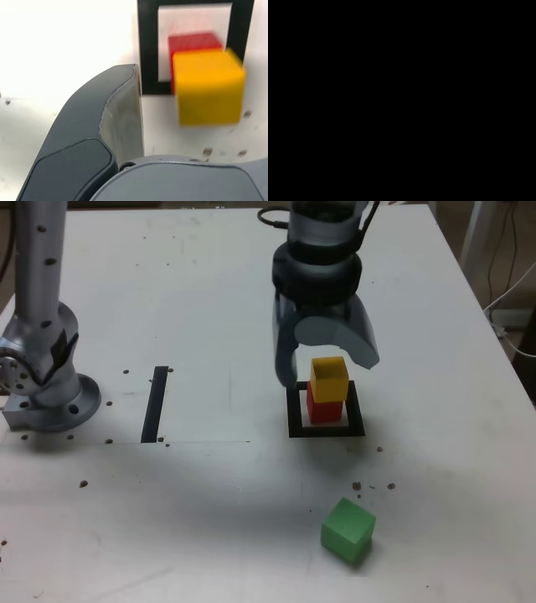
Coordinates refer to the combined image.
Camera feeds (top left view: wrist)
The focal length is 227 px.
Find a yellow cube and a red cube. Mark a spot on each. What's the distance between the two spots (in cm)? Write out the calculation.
Yellow cube: pixel (209, 87), depth ≈ 13.4 cm
Red cube: pixel (193, 44), depth ≈ 17.7 cm
Offset in the image plane ≈ 3.4 cm
Depth offset = 17.7 - 13.4 = 4.3 cm
Distance = √(offset in the image plane² + depth offset²) = √(3.4² + 4.3²) = 5.5 cm
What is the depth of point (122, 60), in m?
0.221
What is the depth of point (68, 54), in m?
0.223
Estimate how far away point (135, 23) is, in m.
0.203
